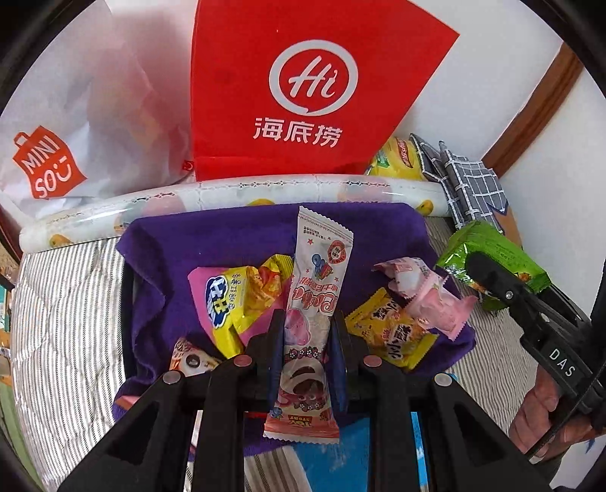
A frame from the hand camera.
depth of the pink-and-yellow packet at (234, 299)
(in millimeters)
143 mm.
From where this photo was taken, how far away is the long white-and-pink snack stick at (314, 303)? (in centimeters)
11.1 cm.
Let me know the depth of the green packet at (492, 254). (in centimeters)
12.0 cm.
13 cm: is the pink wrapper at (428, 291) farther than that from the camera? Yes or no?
Yes.
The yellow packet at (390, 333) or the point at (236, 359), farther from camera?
The yellow packet at (390, 333).
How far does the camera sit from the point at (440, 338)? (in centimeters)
22.7 cm.
